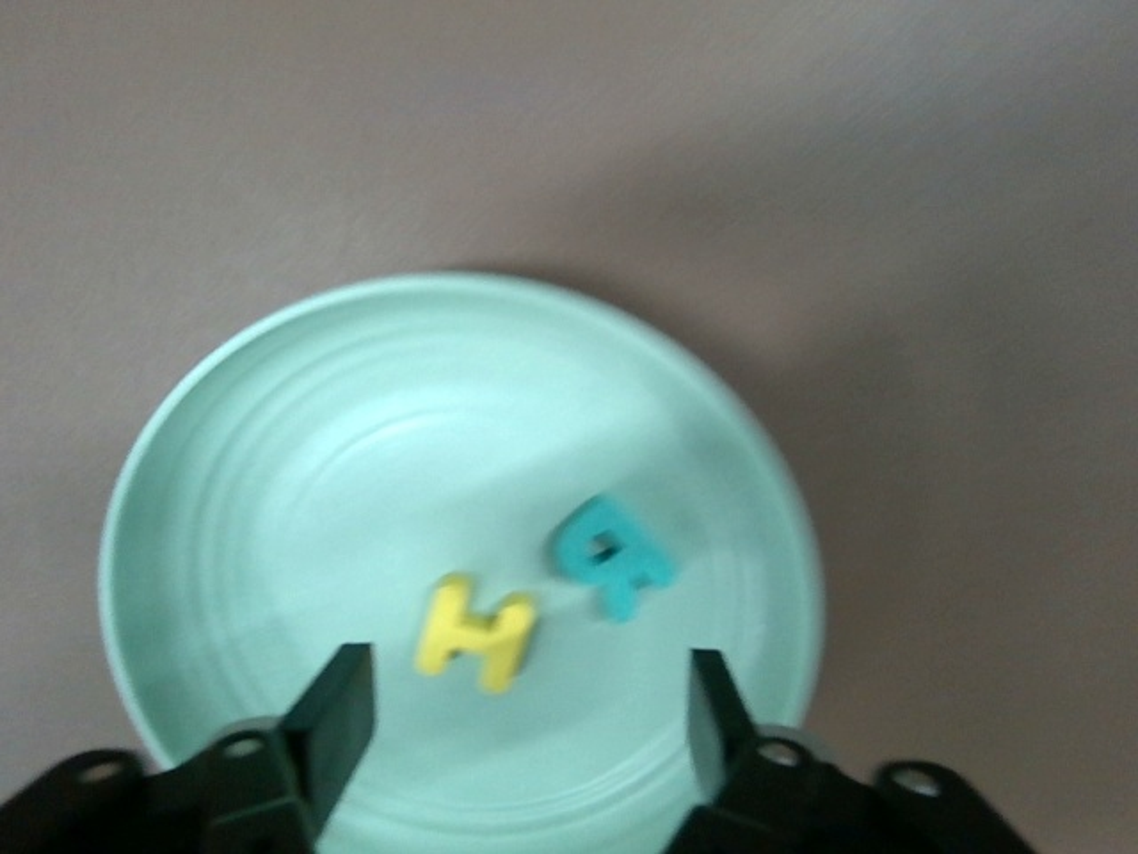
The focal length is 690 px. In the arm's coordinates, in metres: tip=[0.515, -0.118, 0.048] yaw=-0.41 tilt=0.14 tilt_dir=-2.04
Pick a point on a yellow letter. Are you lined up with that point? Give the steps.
Yellow letter: at (452, 630)
Where the gripper would land: (541, 603)
Gap right in the image ≈ -0.026 m
Gap up in the image ≈ -0.005 m
Image right, in the arm's axes = (cos(yaw), sin(yaw)) = (cos(-0.41), sin(-0.41)) = (0.917, -0.399)
Image up, in the arm's axes = (-sin(yaw), cos(yaw)) = (0.399, 0.917)
Move = gap right × image right + gap up × image up = -0.026 × (0.917, -0.399) + (-0.005) × (0.399, 0.917) = (-0.026, 0.006) m
Goal = tip + move = (0.515, -0.118) + (-0.026, 0.006) = (0.489, -0.112) m
Distance to move = √((-0.026)² + 0.006²) = 0.027 m
Lined up (within 0.02 m)? 0.027 ≥ 0.02, so no
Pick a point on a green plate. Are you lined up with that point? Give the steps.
Green plate: at (404, 431)
Where the gripper would land: (541, 603)
Gap right in the image ≈ -0.038 m
Gap up in the image ≈ 0.054 m
Image right, in the arm's axes = (cos(yaw), sin(yaw)) = (cos(-0.41), sin(-0.41)) = (0.917, -0.399)
Image up, in the arm's axes = (-sin(yaw), cos(yaw)) = (0.399, 0.917)
Move = gap right × image right + gap up × image up = -0.038 × (0.917, -0.399) + 0.054 × (0.399, 0.917) = (-0.013, 0.065) m
Goal = tip + move = (0.515, -0.118) + (-0.013, 0.065) = (0.502, -0.053) m
Distance to move = √((-0.013)² + 0.065²) = 0.066 m
Lined up (within 0.02 m)? 0.066 ≥ 0.02, so no
